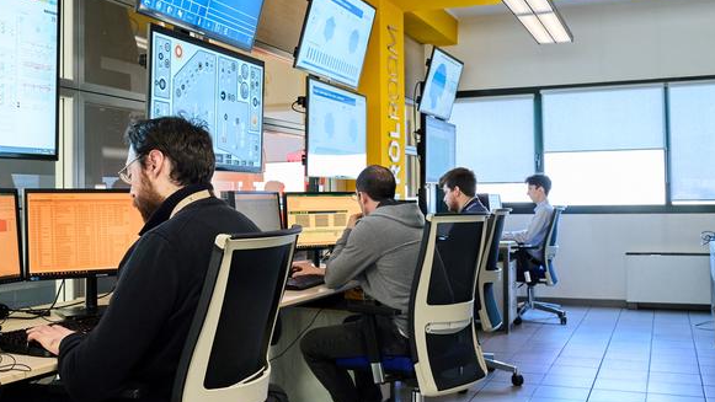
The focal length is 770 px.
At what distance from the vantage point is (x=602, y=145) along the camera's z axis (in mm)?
8162

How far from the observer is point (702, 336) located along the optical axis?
20.8 feet

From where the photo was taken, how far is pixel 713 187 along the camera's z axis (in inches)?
306

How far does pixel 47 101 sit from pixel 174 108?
85cm

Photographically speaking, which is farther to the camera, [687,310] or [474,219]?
[687,310]

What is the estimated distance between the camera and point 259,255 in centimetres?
184

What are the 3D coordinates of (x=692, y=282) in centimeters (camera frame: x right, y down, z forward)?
(321, 77, 763)

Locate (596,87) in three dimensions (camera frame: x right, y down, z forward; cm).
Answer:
(248, -119, 813)

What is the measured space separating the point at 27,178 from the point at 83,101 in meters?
0.46

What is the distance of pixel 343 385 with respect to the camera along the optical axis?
11.3ft

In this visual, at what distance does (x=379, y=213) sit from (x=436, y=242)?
0.41m

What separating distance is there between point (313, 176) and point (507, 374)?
1.77 m

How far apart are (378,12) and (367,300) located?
11.0 ft

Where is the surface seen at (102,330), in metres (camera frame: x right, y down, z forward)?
(-0.57, 0.29, 1.72)

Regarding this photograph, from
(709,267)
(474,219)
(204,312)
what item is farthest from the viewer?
(709,267)

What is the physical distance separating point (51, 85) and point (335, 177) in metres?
2.65

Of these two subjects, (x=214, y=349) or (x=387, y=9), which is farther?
(x=387, y=9)

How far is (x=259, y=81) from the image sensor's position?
165 inches

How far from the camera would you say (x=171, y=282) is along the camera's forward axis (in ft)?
5.78

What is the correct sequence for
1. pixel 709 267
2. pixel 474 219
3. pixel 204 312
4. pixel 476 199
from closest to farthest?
pixel 204 312 < pixel 474 219 < pixel 476 199 < pixel 709 267

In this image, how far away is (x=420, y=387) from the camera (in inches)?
122

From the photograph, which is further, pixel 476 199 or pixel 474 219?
pixel 476 199

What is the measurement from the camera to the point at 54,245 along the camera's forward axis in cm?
248
